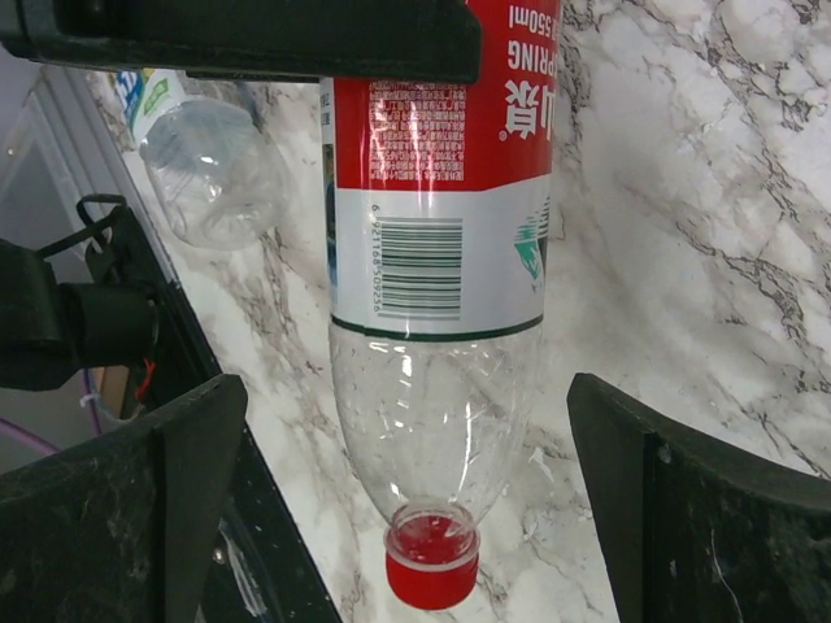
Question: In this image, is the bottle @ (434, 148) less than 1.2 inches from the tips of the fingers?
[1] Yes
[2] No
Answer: 2

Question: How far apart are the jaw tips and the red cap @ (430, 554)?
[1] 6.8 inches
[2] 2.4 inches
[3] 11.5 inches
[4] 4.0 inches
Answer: 2

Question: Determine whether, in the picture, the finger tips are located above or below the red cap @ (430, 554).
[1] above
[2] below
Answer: 1

